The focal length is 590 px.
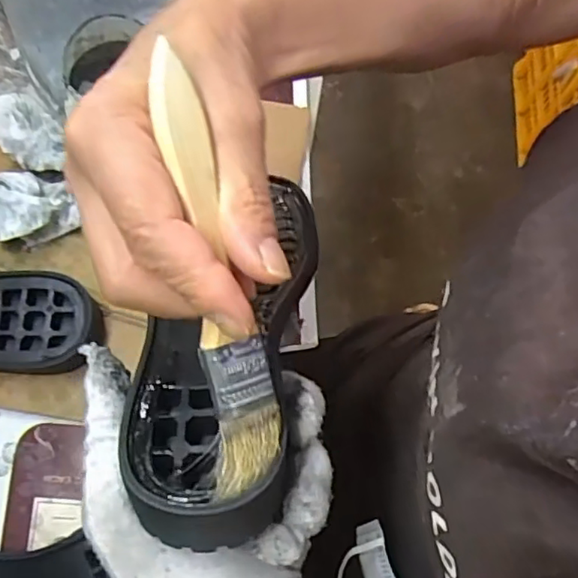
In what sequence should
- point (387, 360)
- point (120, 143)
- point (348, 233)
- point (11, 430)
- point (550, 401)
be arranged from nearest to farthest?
point (550, 401) < point (120, 143) < point (11, 430) < point (387, 360) < point (348, 233)

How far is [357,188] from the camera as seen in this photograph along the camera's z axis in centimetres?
136.7

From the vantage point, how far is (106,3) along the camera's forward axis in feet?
1.27

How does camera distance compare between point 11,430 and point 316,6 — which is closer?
point 316,6

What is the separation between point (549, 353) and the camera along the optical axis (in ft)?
0.55

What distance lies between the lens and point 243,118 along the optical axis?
0.20 metres

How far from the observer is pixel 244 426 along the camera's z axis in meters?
0.20

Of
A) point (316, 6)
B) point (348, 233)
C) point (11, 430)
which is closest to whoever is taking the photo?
point (316, 6)

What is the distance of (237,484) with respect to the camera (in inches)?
7.50

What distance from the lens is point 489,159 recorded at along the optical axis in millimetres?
1406

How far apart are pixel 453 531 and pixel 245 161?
141 millimetres

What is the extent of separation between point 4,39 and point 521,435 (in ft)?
1.51

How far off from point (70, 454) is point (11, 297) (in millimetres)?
103

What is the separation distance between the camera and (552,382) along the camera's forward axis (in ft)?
0.52

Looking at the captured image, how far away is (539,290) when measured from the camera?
18.2 cm

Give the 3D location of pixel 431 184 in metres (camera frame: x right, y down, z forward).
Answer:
(0.317, -0.232, 1.368)

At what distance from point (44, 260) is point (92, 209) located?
0.715 feet

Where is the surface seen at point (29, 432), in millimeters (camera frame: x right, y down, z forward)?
(-162, 90, 358)

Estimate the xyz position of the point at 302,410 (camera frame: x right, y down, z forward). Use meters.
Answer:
(0.005, 0.046, 0.225)

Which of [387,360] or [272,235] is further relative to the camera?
[387,360]

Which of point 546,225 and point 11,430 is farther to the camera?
point 11,430

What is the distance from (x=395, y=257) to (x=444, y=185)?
0.19 m

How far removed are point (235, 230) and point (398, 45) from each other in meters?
0.16
